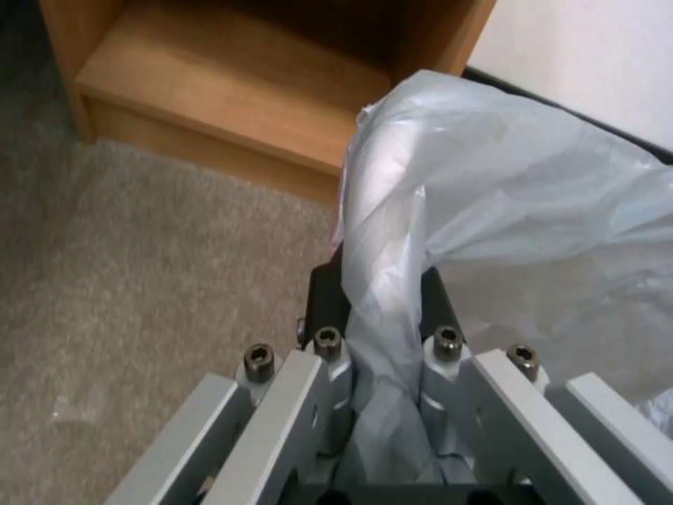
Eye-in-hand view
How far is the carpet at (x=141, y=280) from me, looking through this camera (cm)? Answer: 37.3 cm
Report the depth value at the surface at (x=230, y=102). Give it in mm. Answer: 433 mm
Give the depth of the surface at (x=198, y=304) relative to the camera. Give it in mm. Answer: 381 mm
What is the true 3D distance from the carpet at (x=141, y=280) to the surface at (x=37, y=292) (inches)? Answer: 3.6 in
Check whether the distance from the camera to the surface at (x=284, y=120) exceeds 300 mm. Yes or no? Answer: Yes
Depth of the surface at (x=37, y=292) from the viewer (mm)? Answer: 339 mm
